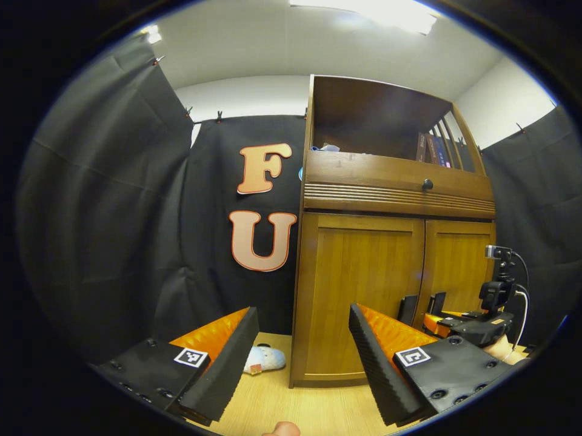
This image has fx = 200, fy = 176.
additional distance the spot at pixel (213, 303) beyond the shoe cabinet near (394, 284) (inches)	21.5
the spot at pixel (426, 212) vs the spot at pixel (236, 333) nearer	spot at pixel (236, 333)
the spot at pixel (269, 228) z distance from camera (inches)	35.0
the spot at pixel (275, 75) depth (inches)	65.1
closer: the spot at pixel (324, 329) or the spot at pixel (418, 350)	spot at pixel (418, 350)
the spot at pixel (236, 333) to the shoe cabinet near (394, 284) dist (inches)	14.5
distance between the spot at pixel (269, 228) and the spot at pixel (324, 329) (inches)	23.9
